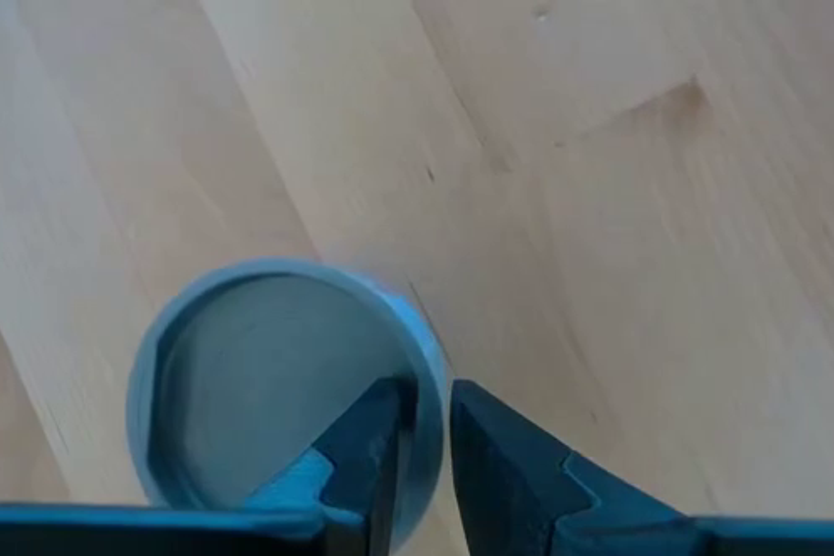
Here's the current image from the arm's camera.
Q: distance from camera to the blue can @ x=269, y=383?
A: About 4.9 inches from the camera.
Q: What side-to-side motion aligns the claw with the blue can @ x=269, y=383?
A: Close to 1.3 inches to the left.
